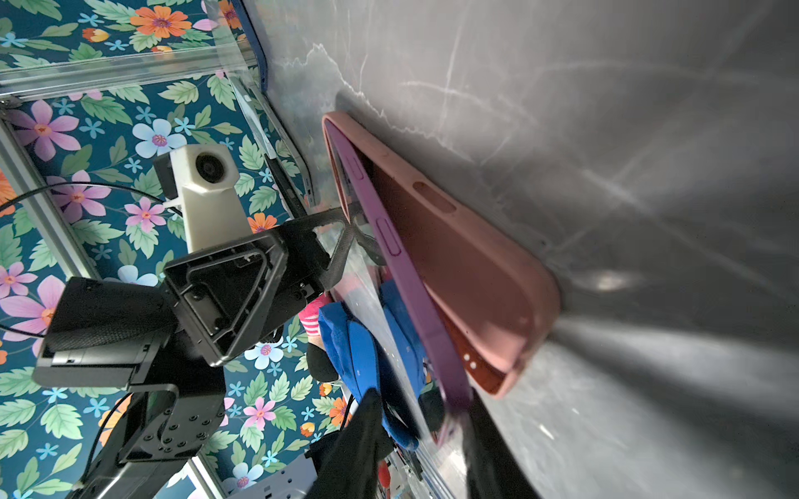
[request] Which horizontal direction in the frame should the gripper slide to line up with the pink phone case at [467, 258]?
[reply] right
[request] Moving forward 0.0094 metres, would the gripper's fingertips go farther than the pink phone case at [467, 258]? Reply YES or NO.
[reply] NO
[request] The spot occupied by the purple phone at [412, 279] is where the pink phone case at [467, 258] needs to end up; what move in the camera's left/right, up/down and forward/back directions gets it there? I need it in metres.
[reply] left 0.019 metres, then down 0.006 metres, then back 0.006 metres
